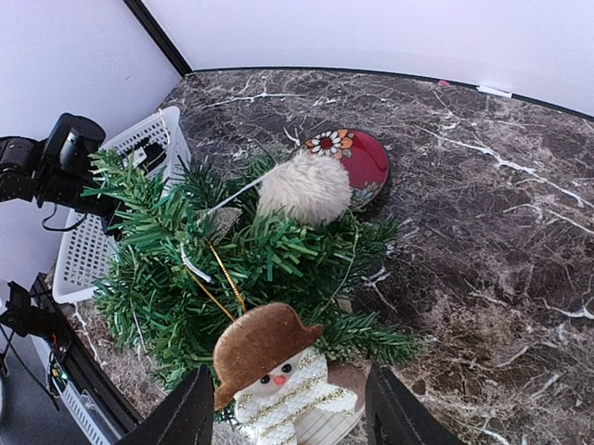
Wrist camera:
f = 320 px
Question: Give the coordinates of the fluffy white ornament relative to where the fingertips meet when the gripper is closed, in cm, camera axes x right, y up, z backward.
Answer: (0.9, 7.1, -8.0)

